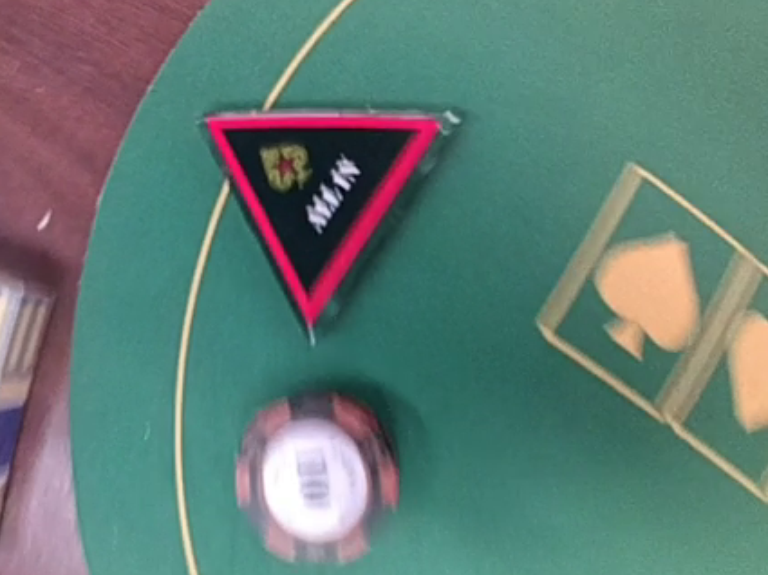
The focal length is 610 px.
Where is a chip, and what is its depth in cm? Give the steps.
Pixel: (317, 472)
Edge pixels: (318, 395), (318, 561)
Size in pixels = 561 - 395 = 166 px
Real size ≈ 4.2 cm
Distance = focal length · real size / size in pixels = 610 · 4.2 / 166 = 15.4 cm
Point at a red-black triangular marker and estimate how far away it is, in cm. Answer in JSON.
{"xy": [320, 178], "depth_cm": 14.7}
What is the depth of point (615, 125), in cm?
14.7
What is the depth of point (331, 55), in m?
0.155
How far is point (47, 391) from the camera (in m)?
0.172
